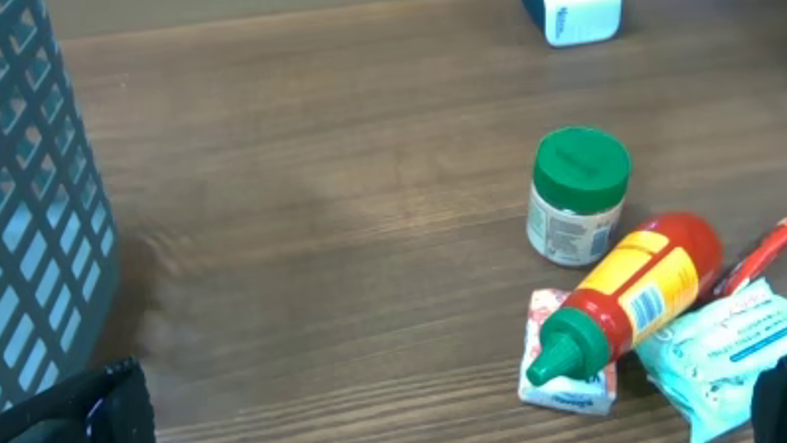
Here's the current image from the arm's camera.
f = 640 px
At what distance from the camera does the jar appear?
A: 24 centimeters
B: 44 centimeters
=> B
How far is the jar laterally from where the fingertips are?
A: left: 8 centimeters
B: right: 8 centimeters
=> B
